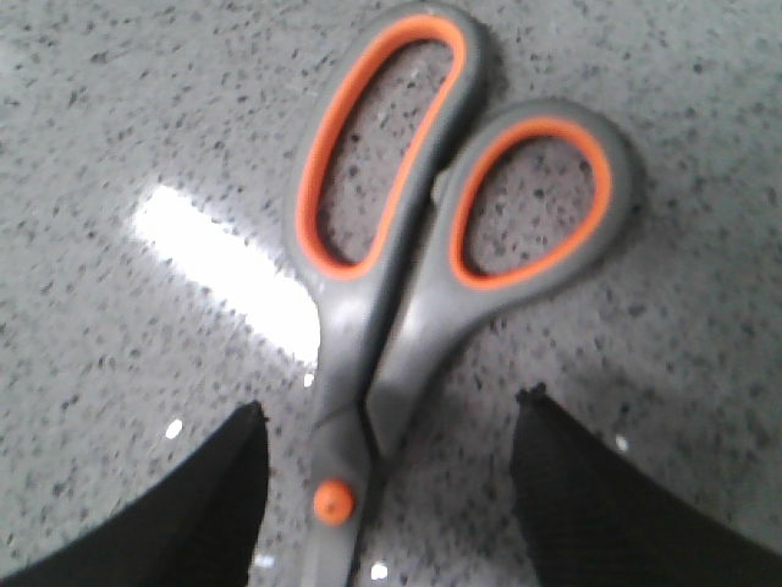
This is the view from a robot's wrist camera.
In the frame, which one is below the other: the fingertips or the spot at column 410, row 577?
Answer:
The spot at column 410, row 577.
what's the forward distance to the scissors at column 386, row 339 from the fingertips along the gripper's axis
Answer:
Approx. 33 millimeters.
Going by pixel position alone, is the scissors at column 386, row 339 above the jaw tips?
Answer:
Yes.
